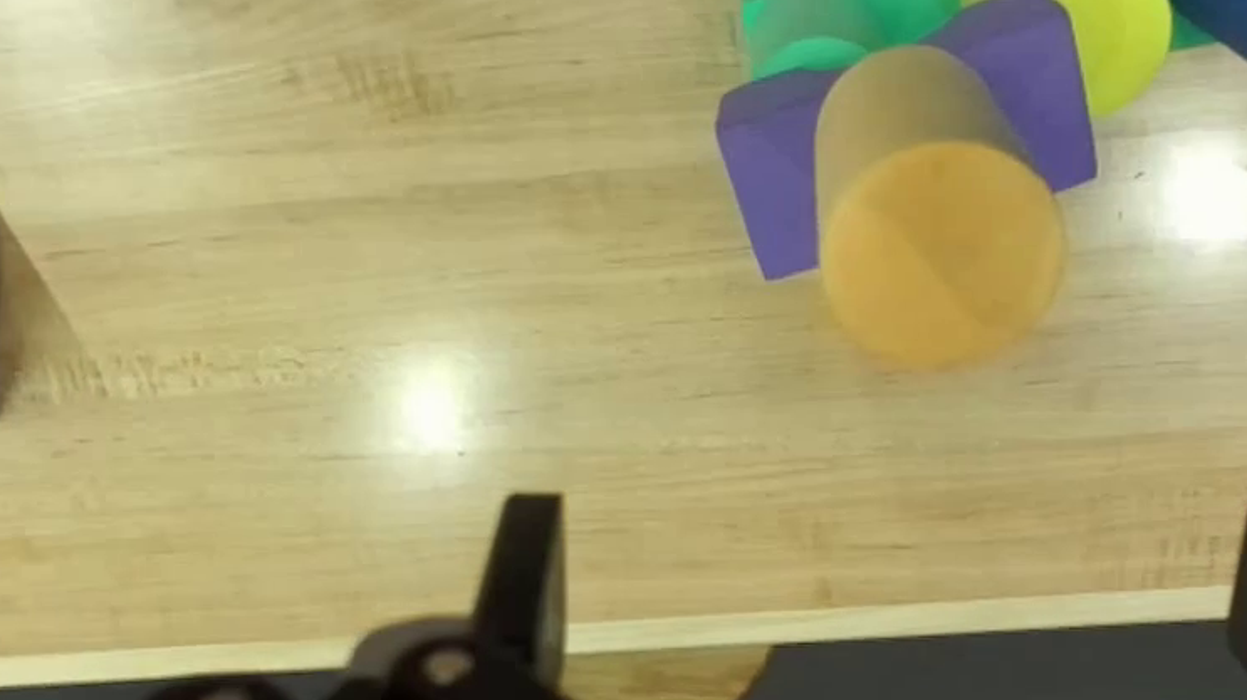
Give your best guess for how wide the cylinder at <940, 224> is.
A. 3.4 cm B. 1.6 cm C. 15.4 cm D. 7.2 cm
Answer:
A. 3.4 cm
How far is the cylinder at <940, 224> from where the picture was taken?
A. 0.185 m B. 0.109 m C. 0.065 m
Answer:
A. 0.185 m
